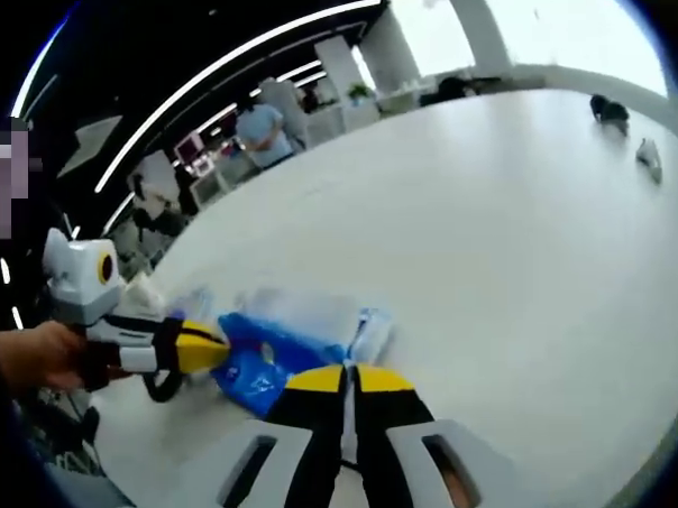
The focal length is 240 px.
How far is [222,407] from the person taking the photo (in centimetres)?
16.0

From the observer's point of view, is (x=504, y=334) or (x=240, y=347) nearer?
(x=504, y=334)

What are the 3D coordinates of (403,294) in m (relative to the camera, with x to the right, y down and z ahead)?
(0.052, 0.033, 0.185)

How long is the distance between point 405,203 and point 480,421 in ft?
0.844

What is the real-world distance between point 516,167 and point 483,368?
11.47 inches

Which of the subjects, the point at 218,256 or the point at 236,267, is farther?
the point at 218,256

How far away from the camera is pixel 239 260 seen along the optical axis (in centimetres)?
37.3

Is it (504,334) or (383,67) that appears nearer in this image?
(504,334)

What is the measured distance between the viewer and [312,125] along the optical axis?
1.665 meters

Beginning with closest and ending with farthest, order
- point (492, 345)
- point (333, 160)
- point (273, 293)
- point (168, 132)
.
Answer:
point (492, 345) < point (273, 293) < point (333, 160) < point (168, 132)

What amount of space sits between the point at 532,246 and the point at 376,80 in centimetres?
603.2

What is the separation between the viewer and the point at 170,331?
0.151 m

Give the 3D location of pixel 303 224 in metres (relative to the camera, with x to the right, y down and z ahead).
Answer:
(-0.055, -0.046, 0.368)

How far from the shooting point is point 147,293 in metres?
0.370

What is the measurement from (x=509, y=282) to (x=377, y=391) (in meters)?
0.138

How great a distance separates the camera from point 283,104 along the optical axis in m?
2.143

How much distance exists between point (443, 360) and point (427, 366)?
1.1 cm

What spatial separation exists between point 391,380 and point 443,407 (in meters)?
0.059

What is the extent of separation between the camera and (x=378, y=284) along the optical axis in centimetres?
20.5

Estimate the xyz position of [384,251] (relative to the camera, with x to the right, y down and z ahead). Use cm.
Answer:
(4.6, -0.2, 23.7)

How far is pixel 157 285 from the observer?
0.531 metres

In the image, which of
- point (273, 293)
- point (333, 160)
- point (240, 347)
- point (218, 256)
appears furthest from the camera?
point (333, 160)

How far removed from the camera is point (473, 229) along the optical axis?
0.205 metres
